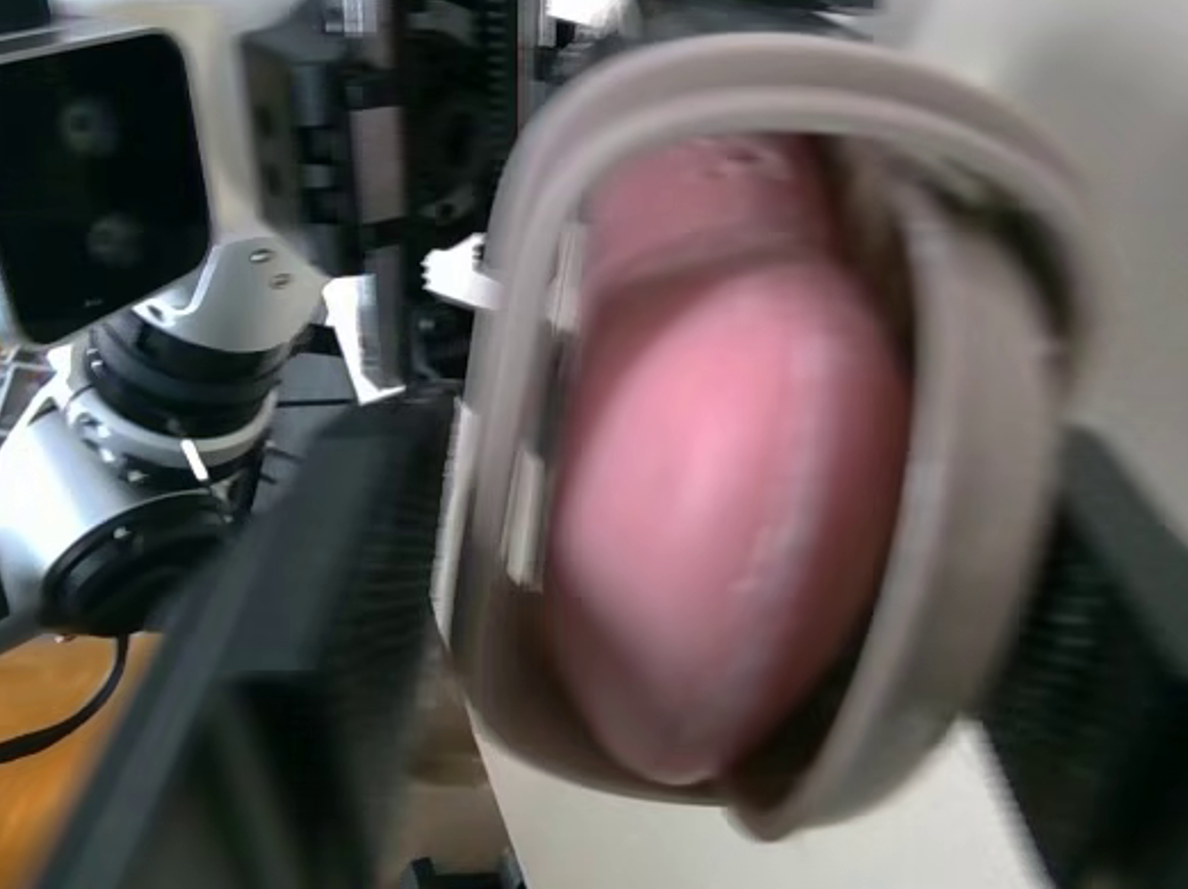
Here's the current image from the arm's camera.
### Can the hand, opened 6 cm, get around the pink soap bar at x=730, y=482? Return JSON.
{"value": true}

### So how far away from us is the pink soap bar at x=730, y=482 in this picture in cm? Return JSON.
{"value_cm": 5.9}

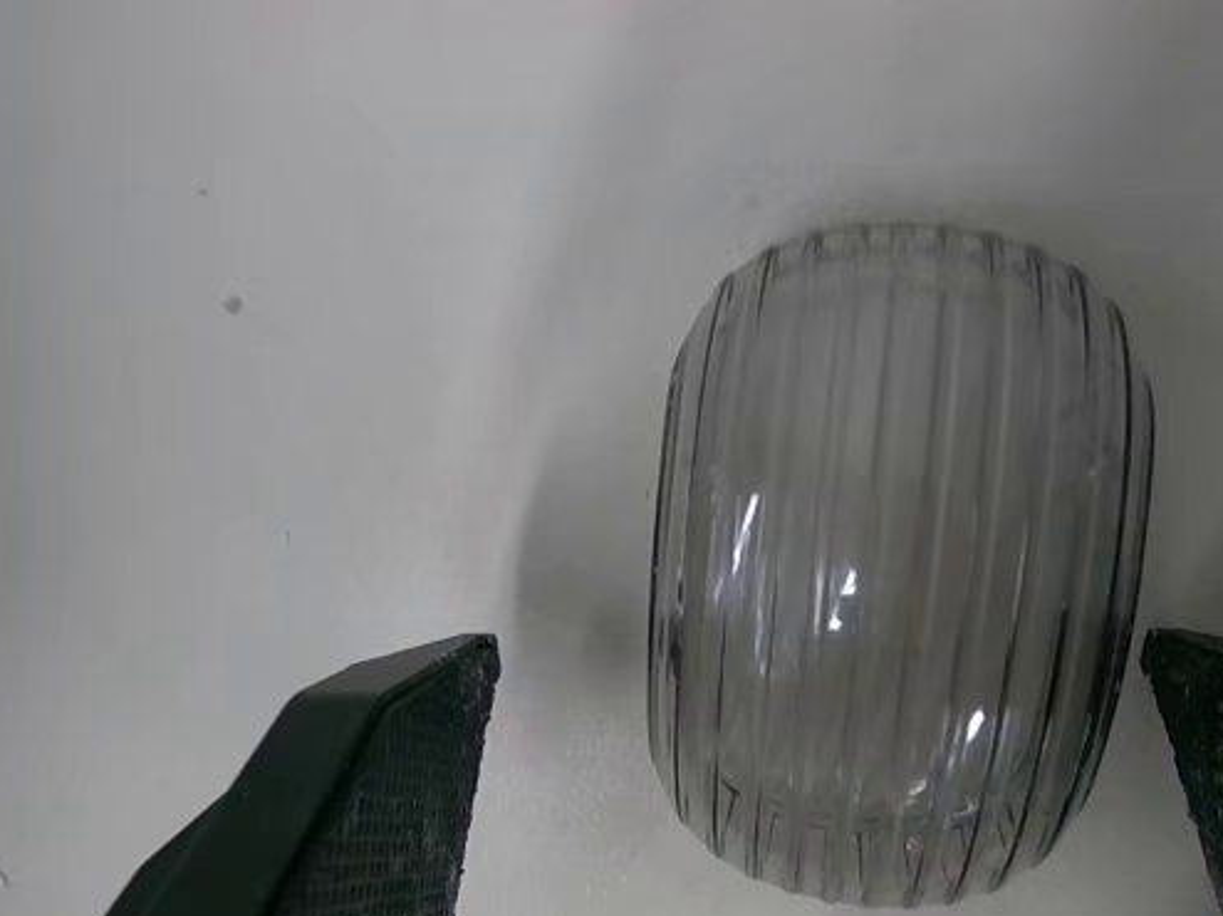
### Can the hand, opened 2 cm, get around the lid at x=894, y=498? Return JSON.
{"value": false}

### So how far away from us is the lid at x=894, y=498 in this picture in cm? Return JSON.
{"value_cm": 7.8}

